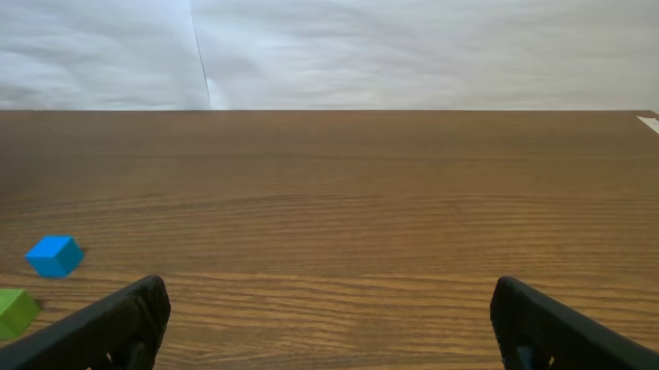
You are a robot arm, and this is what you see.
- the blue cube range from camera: 29 centimetres.
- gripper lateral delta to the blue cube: Left: 24 centimetres.
